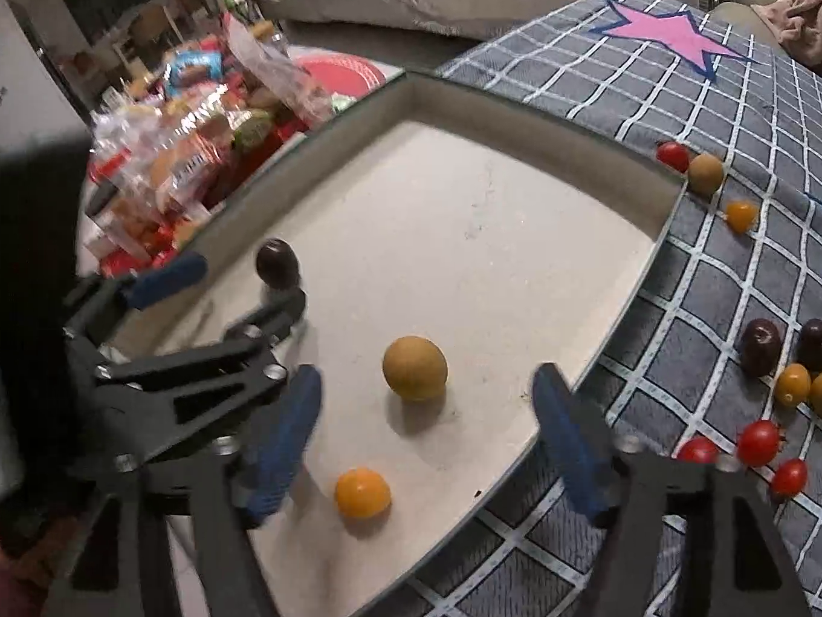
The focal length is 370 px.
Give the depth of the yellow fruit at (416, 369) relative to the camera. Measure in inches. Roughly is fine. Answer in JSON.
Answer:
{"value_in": 6}
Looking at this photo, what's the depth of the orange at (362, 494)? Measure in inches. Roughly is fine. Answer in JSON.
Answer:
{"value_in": 5}
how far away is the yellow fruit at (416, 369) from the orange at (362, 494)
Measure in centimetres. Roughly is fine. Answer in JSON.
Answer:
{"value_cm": 6}
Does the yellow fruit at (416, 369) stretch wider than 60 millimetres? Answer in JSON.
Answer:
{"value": false}
